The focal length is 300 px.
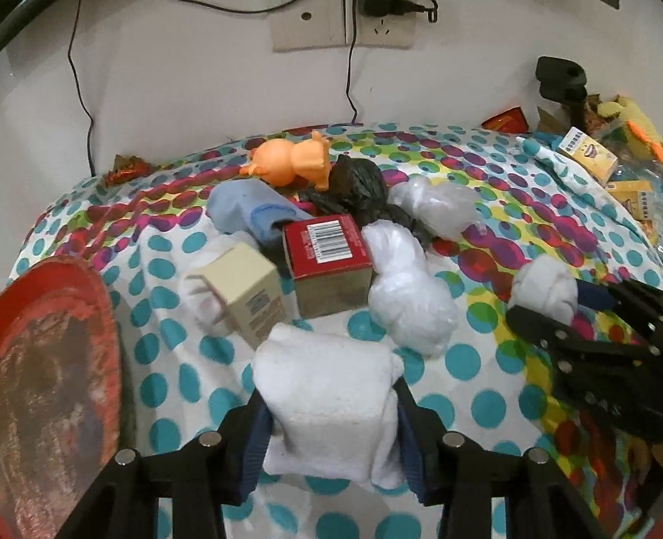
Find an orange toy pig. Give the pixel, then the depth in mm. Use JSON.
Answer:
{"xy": [292, 161], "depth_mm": 249}

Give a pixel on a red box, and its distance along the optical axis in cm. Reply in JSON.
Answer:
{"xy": [329, 269], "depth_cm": 15.5}

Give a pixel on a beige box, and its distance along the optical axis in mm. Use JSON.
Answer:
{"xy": [244, 298], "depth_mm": 129}

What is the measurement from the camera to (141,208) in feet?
0.873

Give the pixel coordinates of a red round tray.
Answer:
[32,404]

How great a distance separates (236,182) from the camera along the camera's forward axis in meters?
0.208

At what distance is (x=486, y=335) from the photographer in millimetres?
173

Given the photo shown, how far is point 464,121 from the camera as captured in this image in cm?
37.6

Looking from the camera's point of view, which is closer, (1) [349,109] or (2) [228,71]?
(2) [228,71]

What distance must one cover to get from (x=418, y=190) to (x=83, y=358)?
29.4cm

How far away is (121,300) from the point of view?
20.2 centimetres

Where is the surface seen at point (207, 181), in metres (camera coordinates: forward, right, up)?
(0.298, -0.136, 0.100)

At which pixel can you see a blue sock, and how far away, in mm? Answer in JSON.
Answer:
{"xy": [253, 210], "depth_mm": 175}

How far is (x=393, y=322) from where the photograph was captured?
158 mm

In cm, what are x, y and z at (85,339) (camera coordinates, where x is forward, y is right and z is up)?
(17.7, -20.5, -5.1)

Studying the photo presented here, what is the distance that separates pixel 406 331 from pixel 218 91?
0.344 m

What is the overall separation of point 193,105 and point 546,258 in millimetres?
397

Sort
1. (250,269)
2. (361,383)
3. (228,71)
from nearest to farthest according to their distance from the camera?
(361,383) < (250,269) < (228,71)

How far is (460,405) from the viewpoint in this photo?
0.478 feet

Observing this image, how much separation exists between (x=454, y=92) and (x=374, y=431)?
0.428 m

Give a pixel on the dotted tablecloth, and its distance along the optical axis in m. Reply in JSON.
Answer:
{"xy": [471, 398], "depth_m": 0.147}

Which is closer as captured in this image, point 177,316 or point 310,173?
point 177,316

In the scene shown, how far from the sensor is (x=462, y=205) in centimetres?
20.1
